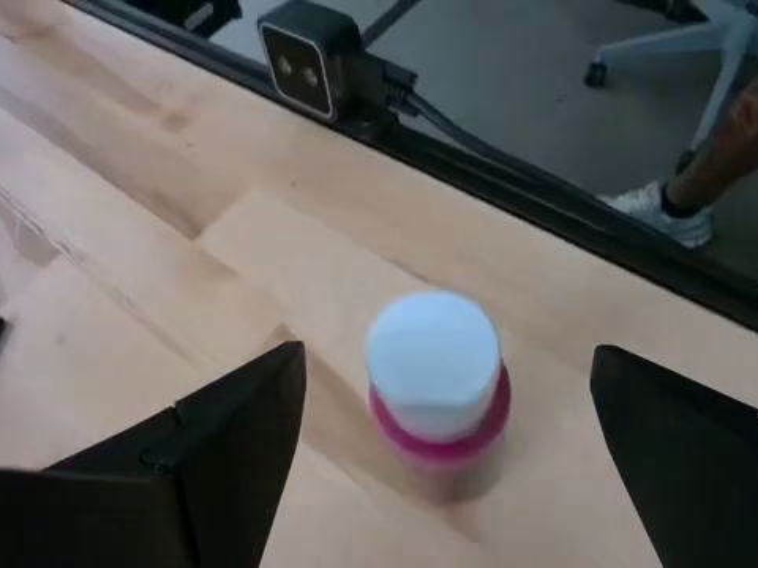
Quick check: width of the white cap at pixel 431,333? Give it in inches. 1.1 in
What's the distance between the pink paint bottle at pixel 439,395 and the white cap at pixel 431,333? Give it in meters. 0.013 m
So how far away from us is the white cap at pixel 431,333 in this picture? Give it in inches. 4.2 in
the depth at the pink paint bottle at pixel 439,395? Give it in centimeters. 10.0 cm
